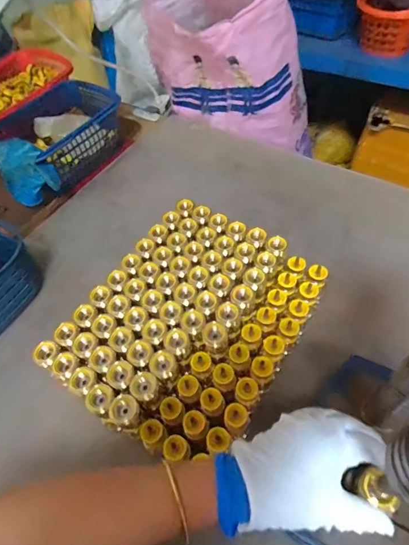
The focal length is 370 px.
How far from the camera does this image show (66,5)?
97.7 centimetres

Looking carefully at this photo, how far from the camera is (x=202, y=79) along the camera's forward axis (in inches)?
30.23

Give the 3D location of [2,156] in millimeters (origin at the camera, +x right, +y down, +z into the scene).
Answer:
(-352, -203, 629)

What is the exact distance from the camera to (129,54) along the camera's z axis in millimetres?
992

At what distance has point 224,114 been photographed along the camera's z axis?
0.80 metres

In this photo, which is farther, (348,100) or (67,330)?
(348,100)

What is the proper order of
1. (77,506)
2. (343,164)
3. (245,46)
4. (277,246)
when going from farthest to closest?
1. (343,164)
2. (245,46)
3. (277,246)
4. (77,506)

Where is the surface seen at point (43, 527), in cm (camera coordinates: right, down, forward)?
(-11.9, 18.8, 27.5)

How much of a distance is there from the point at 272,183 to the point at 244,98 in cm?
18.2

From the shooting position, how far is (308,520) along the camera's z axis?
0.29 metres

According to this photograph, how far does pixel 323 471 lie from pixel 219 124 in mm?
712

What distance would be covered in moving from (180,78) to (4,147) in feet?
1.28

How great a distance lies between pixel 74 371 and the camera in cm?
43.8

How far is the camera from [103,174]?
0.75 meters

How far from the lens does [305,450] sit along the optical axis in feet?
0.98

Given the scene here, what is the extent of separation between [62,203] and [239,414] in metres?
0.52

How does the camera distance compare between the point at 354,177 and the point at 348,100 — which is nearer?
the point at 354,177

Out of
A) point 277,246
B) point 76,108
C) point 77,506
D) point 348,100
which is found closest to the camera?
point 77,506

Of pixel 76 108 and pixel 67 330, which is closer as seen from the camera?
pixel 67 330

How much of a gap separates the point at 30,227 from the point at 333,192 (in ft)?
1.88

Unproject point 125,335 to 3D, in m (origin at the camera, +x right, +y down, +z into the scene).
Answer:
(-0.099, 0.079, 0.459)

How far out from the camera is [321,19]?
108.2 cm

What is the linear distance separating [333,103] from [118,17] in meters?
0.85
